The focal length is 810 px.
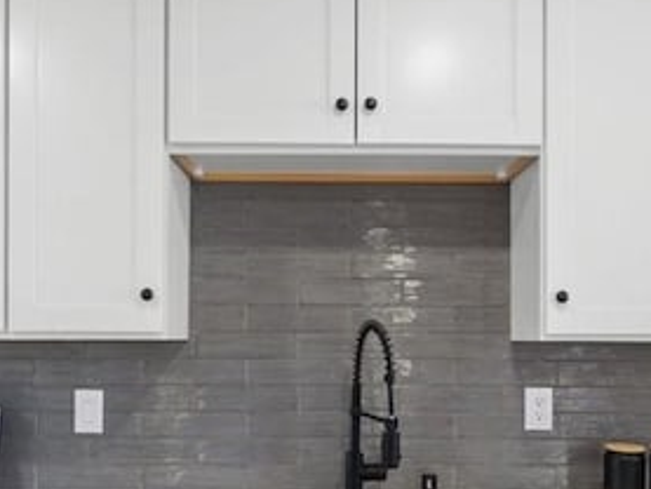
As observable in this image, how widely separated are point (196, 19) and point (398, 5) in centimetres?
47

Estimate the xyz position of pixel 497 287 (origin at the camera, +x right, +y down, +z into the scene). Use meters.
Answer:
(0.47, 0.12, 2.21)

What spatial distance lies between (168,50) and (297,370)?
887 mm

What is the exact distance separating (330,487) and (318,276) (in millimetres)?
580

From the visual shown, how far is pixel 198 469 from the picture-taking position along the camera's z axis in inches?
85.4

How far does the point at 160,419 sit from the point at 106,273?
1.70ft

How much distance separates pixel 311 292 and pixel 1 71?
36.8 inches

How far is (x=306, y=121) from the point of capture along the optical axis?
1900 millimetres

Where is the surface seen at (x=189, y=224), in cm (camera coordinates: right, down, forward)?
(-37, -5, 222)

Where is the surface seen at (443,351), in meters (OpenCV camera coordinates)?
(0.32, 0.30, 2.20)

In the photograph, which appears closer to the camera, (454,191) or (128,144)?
(128,144)

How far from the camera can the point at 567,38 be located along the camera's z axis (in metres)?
1.92

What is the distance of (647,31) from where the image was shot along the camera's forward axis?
193 cm

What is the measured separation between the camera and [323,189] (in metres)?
2.25

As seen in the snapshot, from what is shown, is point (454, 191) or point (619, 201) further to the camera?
point (454, 191)

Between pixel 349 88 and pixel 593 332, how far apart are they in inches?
31.6

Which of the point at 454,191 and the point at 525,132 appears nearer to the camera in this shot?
the point at 525,132

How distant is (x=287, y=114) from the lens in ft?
6.24

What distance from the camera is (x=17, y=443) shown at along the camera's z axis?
217 centimetres

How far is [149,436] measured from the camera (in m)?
2.18

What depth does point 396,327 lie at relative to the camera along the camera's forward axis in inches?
87.0
